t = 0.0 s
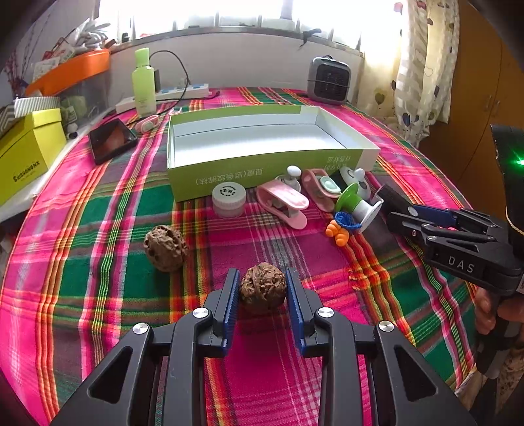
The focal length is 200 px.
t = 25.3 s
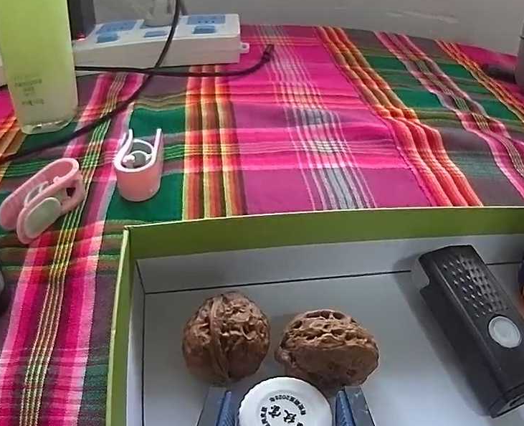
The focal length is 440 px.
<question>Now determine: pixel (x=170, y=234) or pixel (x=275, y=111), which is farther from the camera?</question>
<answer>pixel (x=275, y=111)</answer>
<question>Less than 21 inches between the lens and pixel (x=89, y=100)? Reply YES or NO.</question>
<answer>YES</answer>
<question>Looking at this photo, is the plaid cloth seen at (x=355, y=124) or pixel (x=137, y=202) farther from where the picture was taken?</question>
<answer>the plaid cloth seen at (x=355, y=124)</answer>
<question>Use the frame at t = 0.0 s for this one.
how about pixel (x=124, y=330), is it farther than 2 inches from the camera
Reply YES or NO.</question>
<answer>YES</answer>
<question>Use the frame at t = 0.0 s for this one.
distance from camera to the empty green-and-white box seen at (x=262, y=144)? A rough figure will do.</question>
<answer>roughly 10 inches</answer>
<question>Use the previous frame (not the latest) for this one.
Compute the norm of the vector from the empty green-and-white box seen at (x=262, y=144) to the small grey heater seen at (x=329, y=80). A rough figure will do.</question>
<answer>roughly 14 inches</answer>
